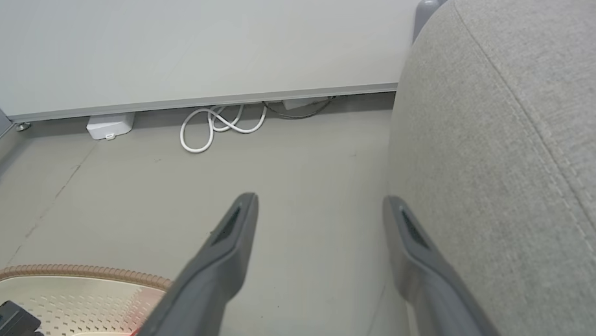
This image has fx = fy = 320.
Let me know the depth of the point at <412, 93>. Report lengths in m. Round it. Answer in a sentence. The camera sees the point at <412, 93> at a depth of 0.30 m.
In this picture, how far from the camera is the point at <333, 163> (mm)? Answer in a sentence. The camera sees the point at <333, 163> at a depth of 623 mm.
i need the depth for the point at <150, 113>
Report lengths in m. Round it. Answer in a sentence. Relative to the camera, the point at <150, 113> sits at a depth of 0.83 m.
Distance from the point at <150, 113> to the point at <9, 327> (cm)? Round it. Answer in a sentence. The real-world distance between the point at <9, 327> and the point at <150, 113> is approximately 64 cm.
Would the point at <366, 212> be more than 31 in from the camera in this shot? No.
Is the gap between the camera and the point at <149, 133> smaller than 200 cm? Yes.
